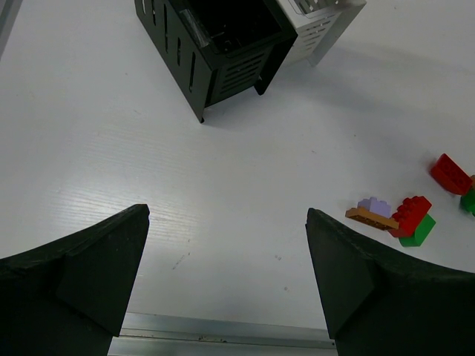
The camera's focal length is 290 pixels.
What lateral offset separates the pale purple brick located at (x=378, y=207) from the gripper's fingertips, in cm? 19.8 cm to the right.
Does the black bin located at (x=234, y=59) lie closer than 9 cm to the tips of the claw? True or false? False.
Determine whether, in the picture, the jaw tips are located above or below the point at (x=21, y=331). Above.
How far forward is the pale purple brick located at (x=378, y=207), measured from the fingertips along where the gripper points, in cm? 14.3 cm.
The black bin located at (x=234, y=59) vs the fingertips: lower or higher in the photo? Higher.
